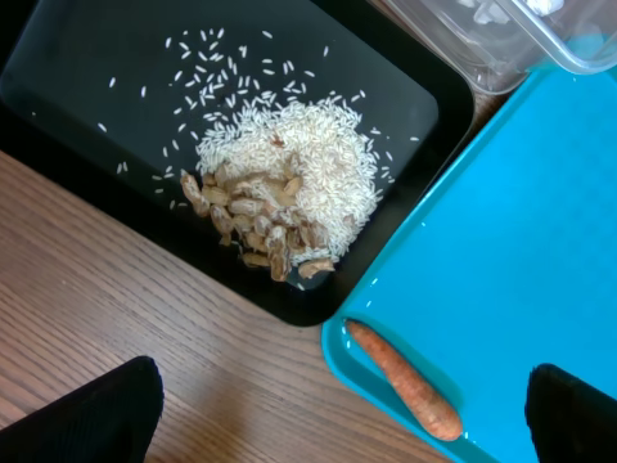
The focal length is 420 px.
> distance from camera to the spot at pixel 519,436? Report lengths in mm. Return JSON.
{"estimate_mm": 334}
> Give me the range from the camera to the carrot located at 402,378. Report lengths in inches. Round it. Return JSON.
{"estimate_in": 12}
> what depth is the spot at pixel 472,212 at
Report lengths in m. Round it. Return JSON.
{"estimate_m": 0.29}
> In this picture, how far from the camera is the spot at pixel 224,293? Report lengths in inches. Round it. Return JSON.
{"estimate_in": 12}
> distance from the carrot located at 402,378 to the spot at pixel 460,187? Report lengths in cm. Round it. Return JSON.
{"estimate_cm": 15}
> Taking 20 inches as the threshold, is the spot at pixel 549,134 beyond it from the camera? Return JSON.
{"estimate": false}
